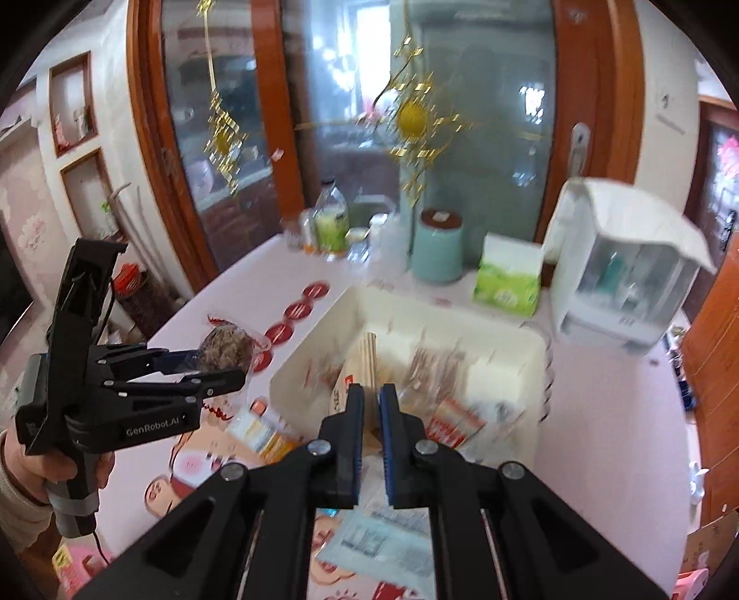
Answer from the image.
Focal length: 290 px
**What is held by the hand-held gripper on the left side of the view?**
A brownish item in clear wrapping

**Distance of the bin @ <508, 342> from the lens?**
About 380 mm.

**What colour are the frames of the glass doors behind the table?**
Reddish brown

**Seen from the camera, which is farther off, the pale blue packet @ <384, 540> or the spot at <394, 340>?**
The spot at <394, 340>.

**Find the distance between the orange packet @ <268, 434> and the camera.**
About 335 mm.

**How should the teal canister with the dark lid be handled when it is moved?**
Grip it firmly around the body and keep it upright rather than lifting it by its lid.

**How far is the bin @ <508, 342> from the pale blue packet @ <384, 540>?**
About 313 mm.

